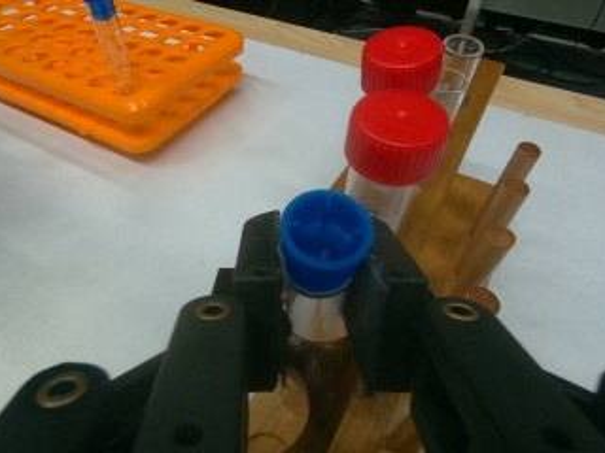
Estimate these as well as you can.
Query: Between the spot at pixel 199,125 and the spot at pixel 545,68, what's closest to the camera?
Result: The spot at pixel 199,125.
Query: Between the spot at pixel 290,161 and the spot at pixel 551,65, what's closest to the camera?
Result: The spot at pixel 290,161.
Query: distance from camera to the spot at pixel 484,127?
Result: 0.32m.
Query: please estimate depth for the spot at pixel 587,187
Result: 0.28m.
